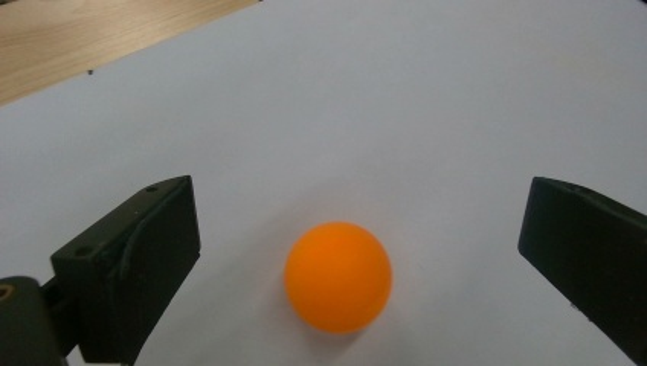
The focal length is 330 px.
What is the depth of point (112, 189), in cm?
15.0
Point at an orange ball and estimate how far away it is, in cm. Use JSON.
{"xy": [339, 276], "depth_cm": 11.4}
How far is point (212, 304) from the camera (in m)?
0.136
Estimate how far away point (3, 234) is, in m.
0.135
